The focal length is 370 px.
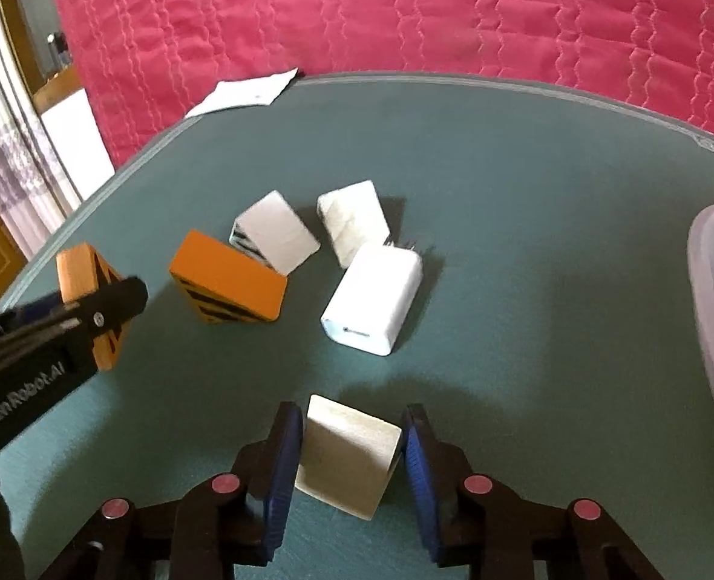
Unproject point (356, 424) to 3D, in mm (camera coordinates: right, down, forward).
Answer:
(0, 39, 103)

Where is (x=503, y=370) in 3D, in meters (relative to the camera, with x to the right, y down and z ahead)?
(0.060, 0.032, 0.142)

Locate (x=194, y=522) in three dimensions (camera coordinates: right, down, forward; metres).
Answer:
(-0.032, 0.045, 0.058)

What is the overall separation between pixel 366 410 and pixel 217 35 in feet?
1.914

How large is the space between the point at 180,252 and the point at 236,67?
47.4 cm

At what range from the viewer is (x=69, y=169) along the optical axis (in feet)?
4.401

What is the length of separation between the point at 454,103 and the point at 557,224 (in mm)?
203

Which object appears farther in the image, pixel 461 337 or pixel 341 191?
pixel 341 191

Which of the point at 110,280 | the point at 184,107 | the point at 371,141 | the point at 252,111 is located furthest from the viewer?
the point at 184,107

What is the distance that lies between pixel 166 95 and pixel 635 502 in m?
0.778

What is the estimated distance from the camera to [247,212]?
7.60 inches

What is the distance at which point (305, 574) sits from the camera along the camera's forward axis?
99 mm

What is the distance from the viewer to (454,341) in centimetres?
15.5

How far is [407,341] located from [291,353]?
52mm

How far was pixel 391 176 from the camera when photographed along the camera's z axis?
0.248 m

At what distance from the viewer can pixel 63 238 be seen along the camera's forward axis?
0.293 m

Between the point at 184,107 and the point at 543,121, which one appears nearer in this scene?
the point at 543,121

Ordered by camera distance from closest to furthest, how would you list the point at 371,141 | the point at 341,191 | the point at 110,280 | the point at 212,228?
the point at 110,280 < the point at 341,191 < the point at 212,228 < the point at 371,141

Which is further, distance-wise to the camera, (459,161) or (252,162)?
(252,162)

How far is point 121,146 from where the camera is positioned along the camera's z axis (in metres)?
0.674

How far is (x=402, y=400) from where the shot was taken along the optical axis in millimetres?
141

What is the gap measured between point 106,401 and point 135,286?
6.8cm

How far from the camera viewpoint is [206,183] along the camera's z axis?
0.292 metres
